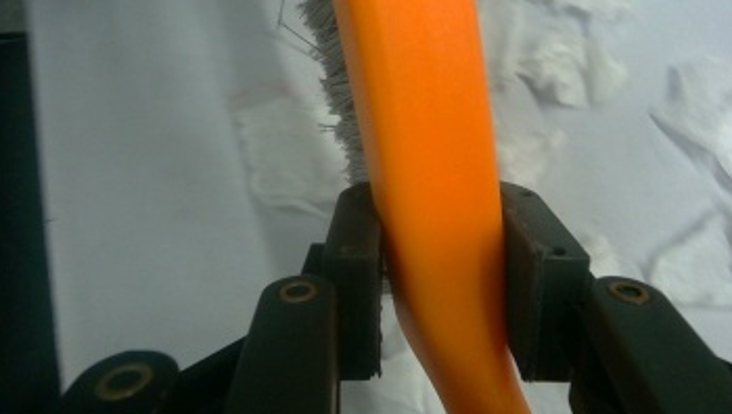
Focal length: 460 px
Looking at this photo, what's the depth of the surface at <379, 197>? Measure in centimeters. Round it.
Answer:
9 cm.
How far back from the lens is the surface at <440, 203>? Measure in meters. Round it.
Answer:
Depth: 0.08 m.
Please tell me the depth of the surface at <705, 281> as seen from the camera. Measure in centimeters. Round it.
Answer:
Around 18 cm.
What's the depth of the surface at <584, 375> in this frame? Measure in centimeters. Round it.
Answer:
The depth is 7 cm.
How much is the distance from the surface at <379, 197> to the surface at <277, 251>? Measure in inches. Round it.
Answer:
Approximately 4 in.
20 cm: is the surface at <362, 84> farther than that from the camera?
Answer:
No.
